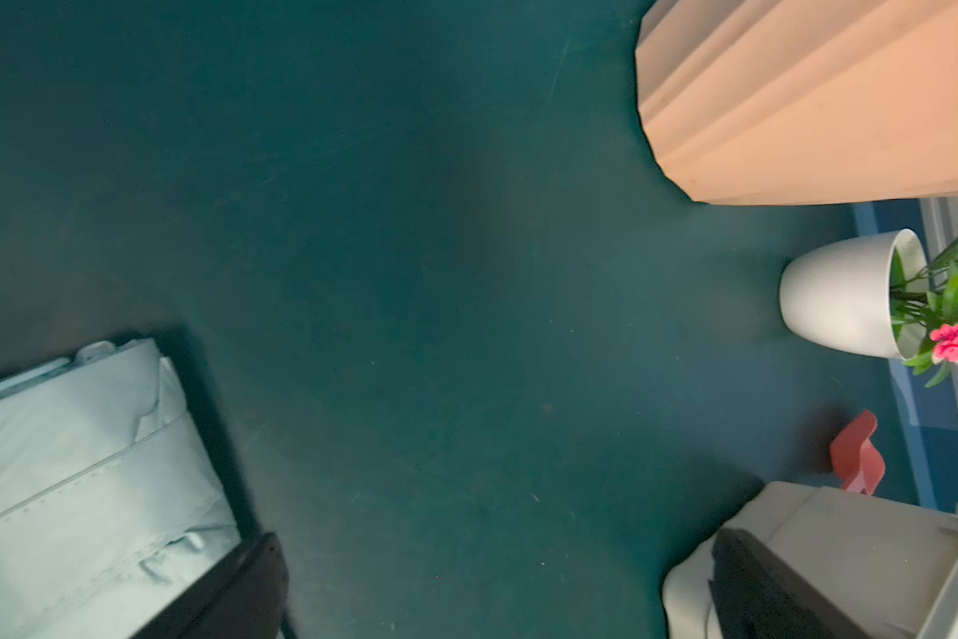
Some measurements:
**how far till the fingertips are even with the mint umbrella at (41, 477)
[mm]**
25 millimetres ahead.

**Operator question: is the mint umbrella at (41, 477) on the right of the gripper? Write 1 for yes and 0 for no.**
0

